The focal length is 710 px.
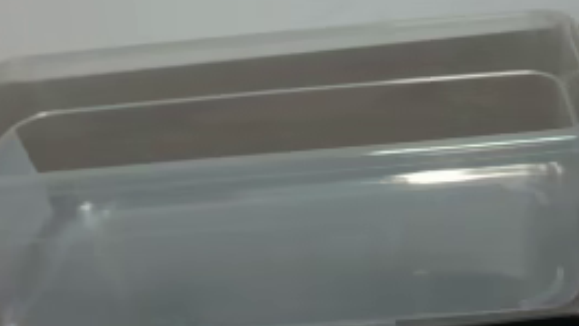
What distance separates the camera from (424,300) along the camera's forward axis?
0.320 m

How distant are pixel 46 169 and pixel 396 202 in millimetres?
263

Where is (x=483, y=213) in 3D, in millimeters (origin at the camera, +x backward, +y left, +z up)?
(-283, -80, -21)

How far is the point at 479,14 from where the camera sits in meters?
0.587

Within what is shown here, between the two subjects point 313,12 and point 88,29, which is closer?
point 313,12

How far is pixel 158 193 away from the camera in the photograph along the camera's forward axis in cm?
29.2

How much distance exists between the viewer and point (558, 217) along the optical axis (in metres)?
0.284

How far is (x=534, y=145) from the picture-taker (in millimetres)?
257

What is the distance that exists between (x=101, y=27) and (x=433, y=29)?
0.376 m

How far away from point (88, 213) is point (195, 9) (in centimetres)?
36.6

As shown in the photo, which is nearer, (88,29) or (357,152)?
(357,152)

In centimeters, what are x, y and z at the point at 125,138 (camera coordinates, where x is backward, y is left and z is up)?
(-43.7, 9.1, 1.4)

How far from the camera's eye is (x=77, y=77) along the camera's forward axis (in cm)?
42.0

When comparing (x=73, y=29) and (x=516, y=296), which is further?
(x=73, y=29)

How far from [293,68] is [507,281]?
16.6cm

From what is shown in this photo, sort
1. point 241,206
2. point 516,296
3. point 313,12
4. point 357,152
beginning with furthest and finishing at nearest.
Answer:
point 313,12, point 516,296, point 241,206, point 357,152

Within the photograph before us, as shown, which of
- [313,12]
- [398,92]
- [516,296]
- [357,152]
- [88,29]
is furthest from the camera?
[88,29]

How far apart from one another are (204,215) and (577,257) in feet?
0.540

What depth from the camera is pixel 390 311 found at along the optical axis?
32.6 centimetres

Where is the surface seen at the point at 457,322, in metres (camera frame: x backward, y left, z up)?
(-0.315, -0.076, -0.073)

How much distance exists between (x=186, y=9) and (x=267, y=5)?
0.231 feet

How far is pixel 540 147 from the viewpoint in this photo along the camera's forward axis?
0.257m

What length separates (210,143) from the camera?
0.428m
